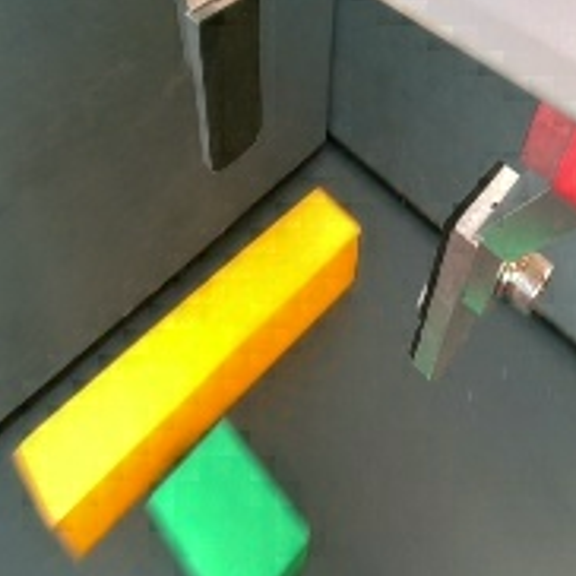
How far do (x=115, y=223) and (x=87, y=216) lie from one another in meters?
0.02

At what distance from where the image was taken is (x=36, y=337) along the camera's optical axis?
0.27 metres

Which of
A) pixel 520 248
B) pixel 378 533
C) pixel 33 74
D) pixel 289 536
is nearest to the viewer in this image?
pixel 520 248

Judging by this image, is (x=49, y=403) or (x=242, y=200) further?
(x=242, y=200)

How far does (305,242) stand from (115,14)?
0.15m

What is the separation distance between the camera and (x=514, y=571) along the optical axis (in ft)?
0.78

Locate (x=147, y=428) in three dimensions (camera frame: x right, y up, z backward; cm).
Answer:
(-6.6, -5.0, -23.1)

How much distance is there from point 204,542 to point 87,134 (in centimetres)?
18.4

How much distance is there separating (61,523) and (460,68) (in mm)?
306

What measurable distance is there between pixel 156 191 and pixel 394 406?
0.17m

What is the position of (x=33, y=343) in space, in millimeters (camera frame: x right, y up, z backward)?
(-140, -23, -270)

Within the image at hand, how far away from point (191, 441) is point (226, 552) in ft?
0.21

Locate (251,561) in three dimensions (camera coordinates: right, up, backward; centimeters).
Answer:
(-1.6, -8.9, -20.9)

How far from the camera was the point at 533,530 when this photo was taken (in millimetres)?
248

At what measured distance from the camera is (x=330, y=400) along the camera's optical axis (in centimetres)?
28.2

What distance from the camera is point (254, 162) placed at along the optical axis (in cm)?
34.6

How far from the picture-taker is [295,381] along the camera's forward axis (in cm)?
28.8

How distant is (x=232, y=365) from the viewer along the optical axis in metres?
0.26

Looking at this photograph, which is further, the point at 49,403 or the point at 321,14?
the point at 321,14

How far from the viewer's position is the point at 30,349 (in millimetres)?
269

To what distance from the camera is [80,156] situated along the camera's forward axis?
28.5 centimetres

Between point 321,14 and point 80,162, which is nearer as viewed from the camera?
point 80,162

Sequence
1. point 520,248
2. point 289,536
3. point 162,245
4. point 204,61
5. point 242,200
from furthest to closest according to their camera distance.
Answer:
point 242,200
point 162,245
point 289,536
point 204,61
point 520,248
